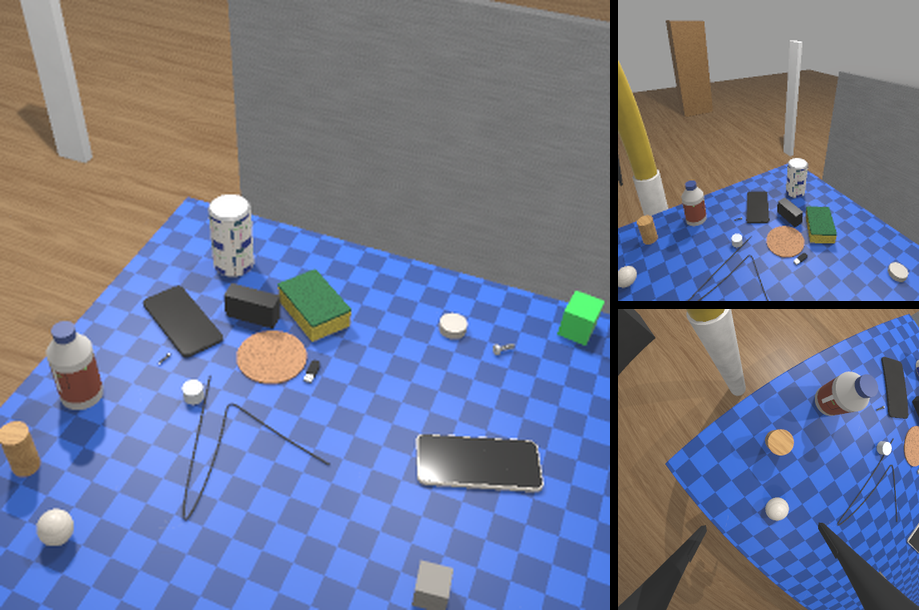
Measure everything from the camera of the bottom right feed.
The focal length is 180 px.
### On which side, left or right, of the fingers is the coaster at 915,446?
right

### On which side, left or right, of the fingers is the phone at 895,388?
right

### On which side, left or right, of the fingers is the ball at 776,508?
right

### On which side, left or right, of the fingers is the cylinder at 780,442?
right

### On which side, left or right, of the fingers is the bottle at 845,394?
right

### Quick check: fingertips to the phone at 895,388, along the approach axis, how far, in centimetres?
21.5

